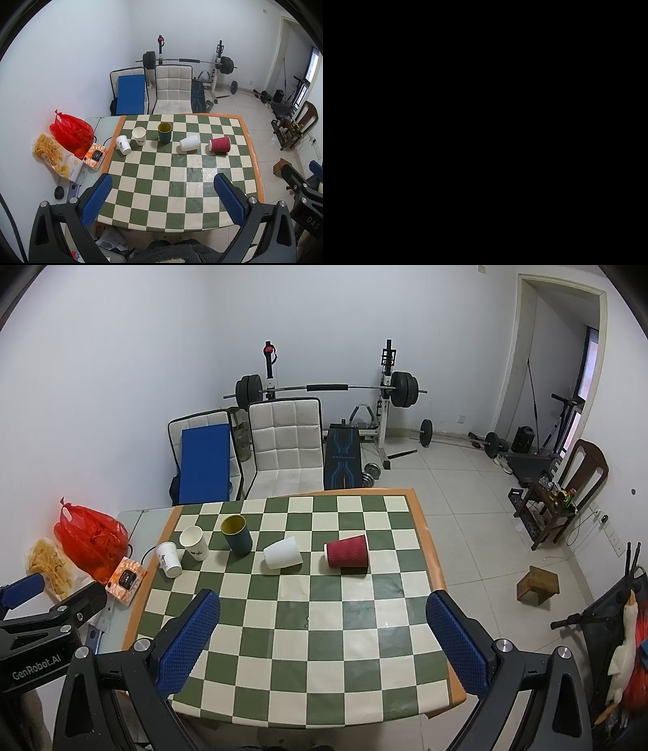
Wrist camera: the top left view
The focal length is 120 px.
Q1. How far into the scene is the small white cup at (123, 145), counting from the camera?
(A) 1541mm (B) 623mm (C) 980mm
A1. (B) 623mm

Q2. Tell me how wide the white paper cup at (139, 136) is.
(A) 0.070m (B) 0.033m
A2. (A) 0.070m

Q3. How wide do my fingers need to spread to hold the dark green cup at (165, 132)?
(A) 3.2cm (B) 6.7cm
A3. (B) 6.7cm

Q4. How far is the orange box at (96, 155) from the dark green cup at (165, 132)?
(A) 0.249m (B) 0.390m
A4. (B) 0.390m

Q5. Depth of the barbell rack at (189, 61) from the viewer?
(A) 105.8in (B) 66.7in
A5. (B) 66.7in

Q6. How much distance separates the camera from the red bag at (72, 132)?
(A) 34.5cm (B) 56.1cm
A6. (B) 56.1cm

